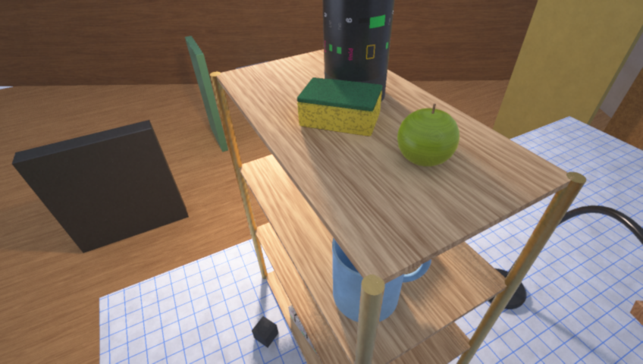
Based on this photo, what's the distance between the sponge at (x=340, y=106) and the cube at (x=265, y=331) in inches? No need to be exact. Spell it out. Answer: twenty-four inches
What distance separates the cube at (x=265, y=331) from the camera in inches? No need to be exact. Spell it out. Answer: thirty-one inches
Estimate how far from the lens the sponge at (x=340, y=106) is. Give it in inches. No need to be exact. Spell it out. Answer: sixteen inches
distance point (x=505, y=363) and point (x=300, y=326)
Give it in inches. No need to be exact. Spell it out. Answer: nineteen inches
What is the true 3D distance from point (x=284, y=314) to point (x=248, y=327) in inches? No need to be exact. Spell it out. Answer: four inches
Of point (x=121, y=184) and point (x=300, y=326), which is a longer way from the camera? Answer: point (x=121, y=184)
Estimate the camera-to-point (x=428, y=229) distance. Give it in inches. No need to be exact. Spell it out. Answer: twelve inches
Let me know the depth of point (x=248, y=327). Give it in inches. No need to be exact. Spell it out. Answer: thirty-four inches
